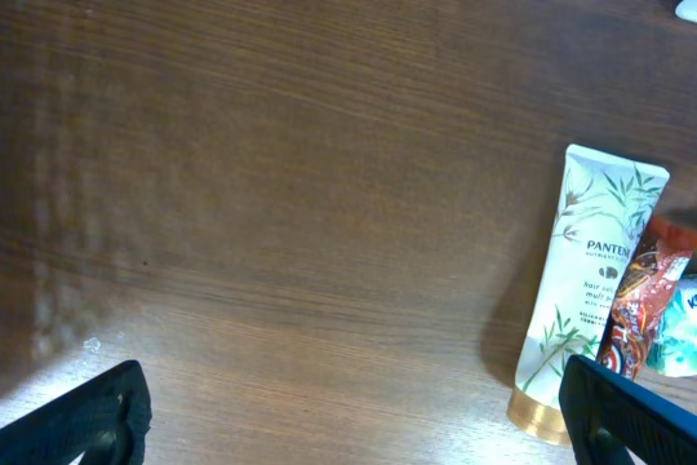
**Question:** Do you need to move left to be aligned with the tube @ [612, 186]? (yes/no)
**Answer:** no

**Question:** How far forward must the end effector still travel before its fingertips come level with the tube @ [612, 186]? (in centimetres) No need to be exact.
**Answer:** 21 cm

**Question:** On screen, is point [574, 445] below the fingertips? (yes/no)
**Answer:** yes

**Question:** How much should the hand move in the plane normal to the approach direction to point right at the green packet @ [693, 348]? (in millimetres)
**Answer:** 253 mm right, 142 mm down

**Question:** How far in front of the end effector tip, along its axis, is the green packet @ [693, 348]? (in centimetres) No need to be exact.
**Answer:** 17 cm

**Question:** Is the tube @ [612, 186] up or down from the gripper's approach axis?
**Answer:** down

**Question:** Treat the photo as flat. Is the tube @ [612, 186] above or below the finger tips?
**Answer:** above

